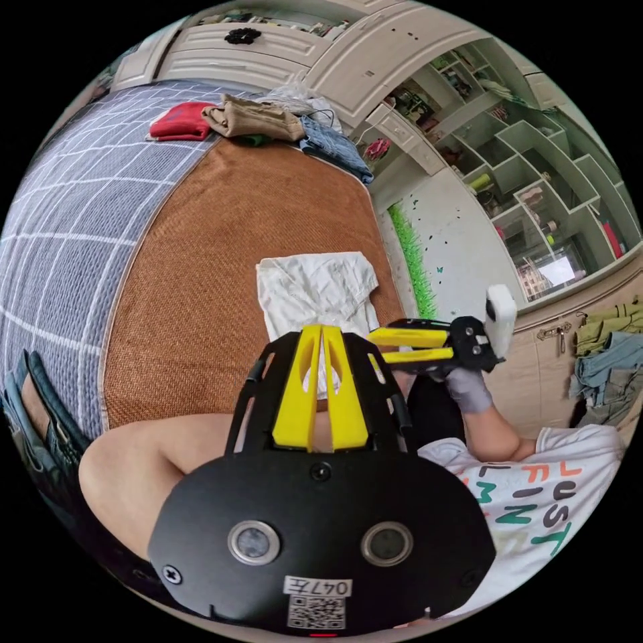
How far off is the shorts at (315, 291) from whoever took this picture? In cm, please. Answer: Maybe 55.0 cm.
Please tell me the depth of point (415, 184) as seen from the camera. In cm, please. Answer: It's about 205.9 cm away.
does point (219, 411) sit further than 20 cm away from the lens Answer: Yep
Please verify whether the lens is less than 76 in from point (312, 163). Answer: Yep
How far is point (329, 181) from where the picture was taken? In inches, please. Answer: I'd say 33.6 in.
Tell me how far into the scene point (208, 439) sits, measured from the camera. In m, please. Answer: 0.188 m or so.
